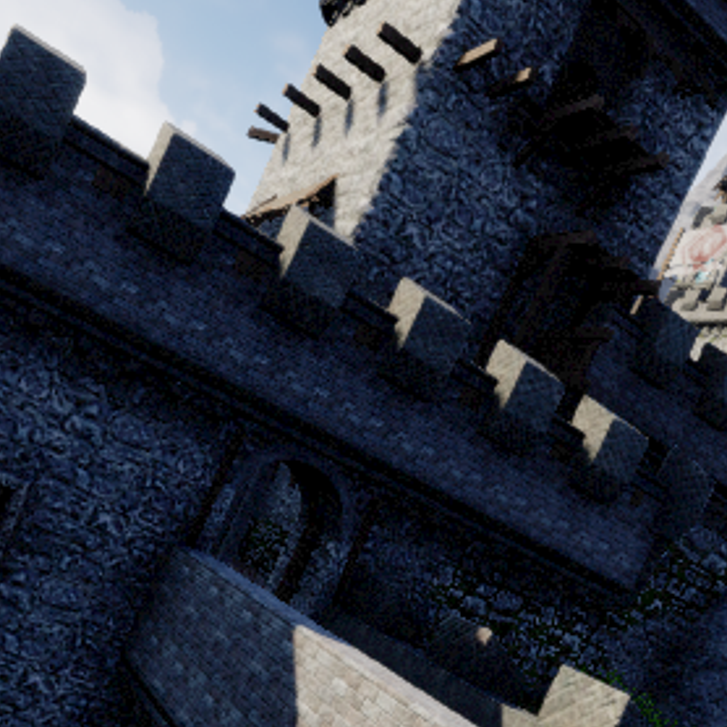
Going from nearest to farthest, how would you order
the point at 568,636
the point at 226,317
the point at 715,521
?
1. the point at 226,317
2. the point at 568,636
3. the point at 715,521

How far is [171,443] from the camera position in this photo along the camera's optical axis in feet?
54.4

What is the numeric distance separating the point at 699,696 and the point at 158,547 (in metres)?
19.8

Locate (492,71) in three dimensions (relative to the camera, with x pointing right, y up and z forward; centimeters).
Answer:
(317, 749, 2590)

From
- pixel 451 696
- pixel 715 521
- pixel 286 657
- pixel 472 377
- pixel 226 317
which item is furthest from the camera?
pixel 715 521

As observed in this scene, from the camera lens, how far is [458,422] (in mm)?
19549

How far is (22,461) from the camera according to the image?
49.4ft

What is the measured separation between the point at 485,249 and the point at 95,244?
44.2 ft

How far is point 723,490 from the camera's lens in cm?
2824

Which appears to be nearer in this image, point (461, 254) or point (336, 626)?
point (336, 626)

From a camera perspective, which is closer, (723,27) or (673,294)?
(723,27)

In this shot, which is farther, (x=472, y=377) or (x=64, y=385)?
(x=472, y=377)

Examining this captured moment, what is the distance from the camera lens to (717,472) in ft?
91.8

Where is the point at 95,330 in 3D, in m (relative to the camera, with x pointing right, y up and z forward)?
(-4.99, 0.59, 15.40)

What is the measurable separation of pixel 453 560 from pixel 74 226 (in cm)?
1138

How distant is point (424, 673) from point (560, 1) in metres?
19.7

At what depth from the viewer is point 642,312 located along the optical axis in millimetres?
26593

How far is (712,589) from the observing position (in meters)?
29.1

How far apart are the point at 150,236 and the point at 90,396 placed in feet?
10.3

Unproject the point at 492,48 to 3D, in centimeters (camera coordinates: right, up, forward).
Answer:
(289, 742, 2383)

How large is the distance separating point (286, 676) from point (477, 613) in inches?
413

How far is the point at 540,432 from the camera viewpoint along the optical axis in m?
20.1

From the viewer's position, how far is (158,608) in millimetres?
15501
